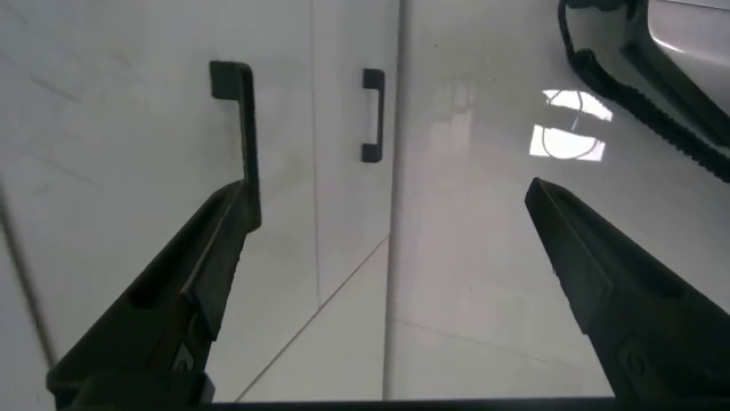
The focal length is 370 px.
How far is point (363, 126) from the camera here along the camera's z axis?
1.179 feet

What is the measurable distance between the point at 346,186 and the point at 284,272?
0.11 metres

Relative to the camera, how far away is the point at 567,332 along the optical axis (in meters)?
0.60

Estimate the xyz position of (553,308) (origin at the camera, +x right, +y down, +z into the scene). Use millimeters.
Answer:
(309, 160, 596)

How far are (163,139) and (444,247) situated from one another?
0.54 metres

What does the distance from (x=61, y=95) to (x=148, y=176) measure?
4.5 centimetres

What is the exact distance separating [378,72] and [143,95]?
0.26 metres

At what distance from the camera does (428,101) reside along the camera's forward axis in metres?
0.59

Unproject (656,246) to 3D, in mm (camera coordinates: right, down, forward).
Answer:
(412, 51, 512)

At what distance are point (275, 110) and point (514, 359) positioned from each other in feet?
2.02

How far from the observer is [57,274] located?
13.6 cm

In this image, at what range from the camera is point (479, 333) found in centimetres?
66.2

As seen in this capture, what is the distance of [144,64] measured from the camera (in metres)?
0.15

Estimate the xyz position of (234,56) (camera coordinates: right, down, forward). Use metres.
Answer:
(-0.070, -0.083, 0.199)

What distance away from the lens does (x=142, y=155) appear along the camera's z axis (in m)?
0.16

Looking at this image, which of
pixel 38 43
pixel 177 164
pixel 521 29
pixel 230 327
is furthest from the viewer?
pixel 521 29

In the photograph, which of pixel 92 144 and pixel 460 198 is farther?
pixel 460 198

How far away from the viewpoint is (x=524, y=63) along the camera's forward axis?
1.720ft

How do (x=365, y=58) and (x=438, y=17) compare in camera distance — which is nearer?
(x=365, y=58)

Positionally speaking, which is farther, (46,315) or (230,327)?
(230,327)

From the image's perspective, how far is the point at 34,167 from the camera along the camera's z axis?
0.12 m

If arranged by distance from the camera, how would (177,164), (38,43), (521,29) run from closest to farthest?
(38,43) < (177,164) < (521,29)

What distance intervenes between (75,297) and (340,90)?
9.21 inches
